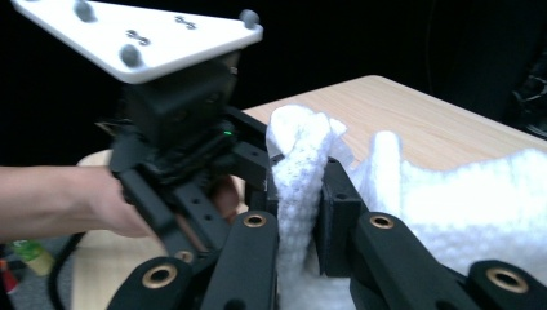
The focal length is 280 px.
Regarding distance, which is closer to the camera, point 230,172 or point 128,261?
point 230,172

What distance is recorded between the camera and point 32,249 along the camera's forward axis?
3.037 ft

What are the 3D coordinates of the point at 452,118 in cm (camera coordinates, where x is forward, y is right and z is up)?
(46.0, 29.6, 6.1)

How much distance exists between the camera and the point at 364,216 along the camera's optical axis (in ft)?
0.228

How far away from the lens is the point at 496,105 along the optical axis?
1345 millimetres

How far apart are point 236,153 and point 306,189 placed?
0.074 meters

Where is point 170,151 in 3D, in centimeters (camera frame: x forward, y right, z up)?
(13.7, -5.0, 0.1)

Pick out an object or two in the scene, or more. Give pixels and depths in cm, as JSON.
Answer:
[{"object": "white wipe", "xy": [298, 162], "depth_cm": 8.6}]

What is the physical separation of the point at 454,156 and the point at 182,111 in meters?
0.385

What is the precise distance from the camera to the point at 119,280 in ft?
0.834

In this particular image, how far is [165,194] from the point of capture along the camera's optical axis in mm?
134

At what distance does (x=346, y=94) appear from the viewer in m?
0.551

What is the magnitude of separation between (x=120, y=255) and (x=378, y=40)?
1156 millimetres

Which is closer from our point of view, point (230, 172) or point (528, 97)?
point (230, 172)

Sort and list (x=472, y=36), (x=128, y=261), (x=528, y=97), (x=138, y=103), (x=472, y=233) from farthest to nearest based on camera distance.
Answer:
1. (x=528, y=97)
2. (x=472, y=36)
3. (x=128, y=261)
4. (x=138, y=103)
5. (x=472, y=233)

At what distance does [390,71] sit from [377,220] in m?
1.321

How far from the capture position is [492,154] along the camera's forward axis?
0.378 meters

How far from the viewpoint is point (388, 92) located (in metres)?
0.550
